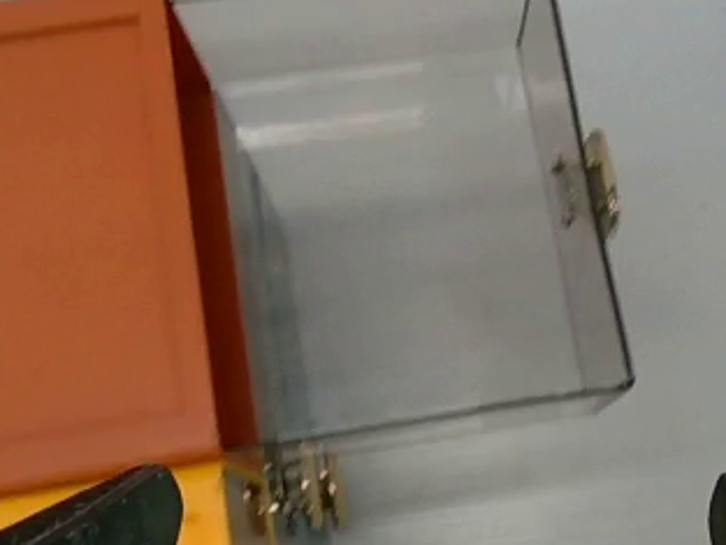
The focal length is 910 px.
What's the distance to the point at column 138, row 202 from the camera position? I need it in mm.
302
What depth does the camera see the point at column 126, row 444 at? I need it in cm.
27.8
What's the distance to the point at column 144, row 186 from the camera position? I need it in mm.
303
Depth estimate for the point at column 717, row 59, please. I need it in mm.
553
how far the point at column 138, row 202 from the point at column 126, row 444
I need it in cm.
7.7
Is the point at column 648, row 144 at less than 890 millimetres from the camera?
yes
